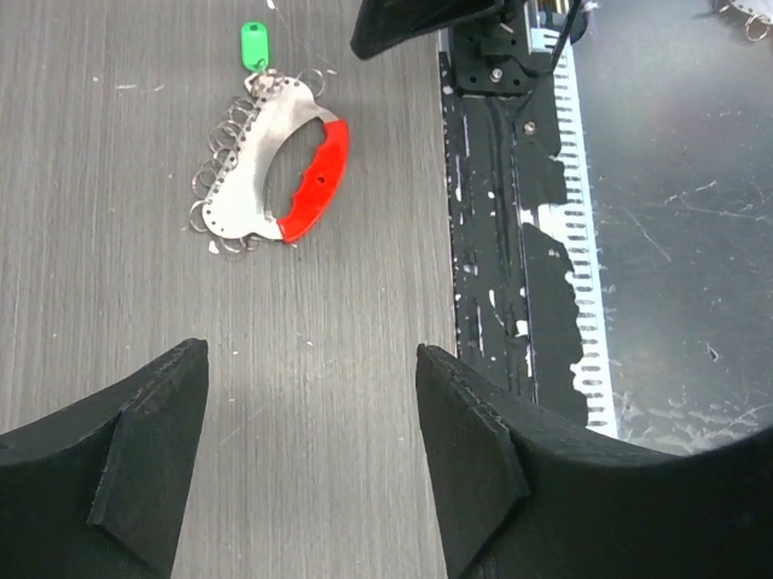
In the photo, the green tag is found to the left of the gripper.
